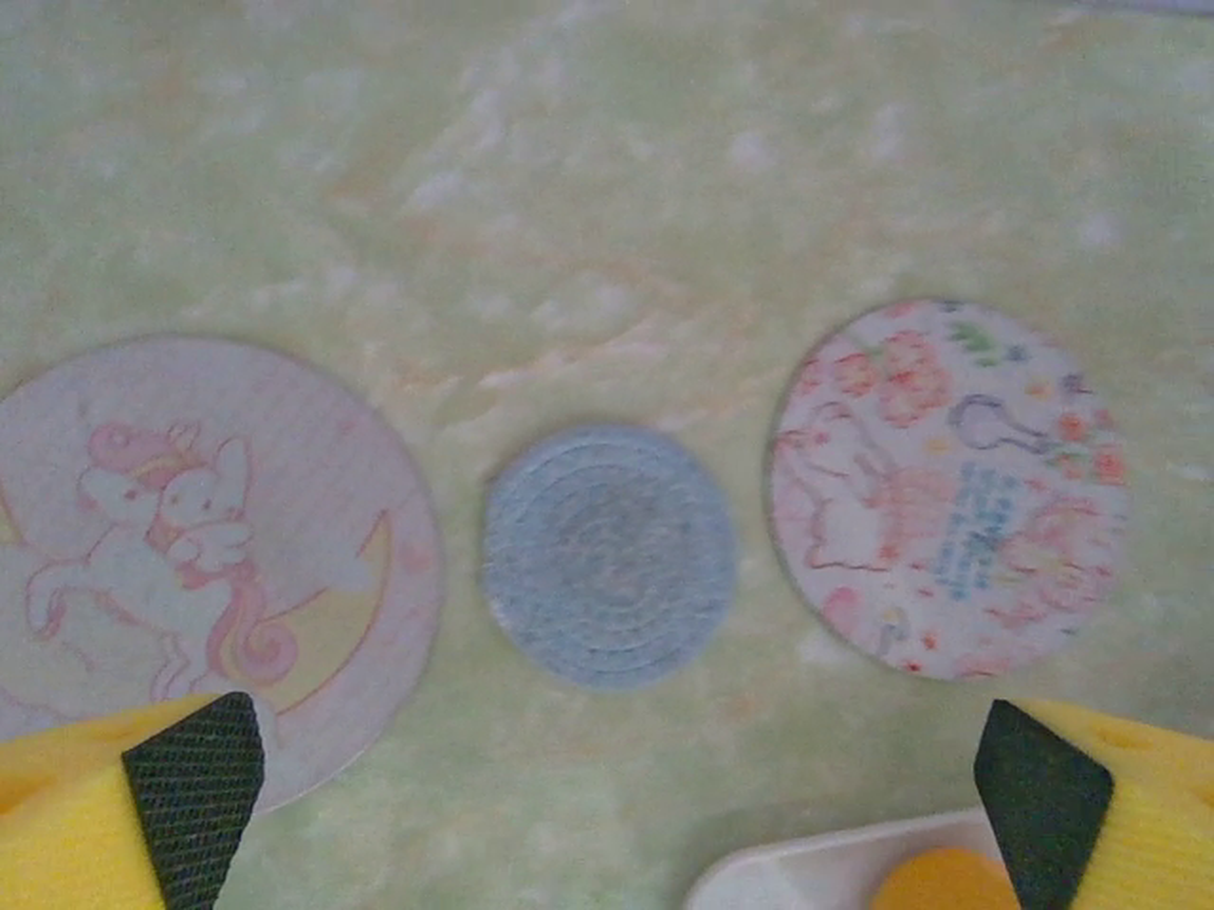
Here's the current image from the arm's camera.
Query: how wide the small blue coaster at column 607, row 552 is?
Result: 10.5cm
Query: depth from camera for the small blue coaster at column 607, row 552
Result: 30.4cm
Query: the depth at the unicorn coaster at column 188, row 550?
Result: 27.5cm
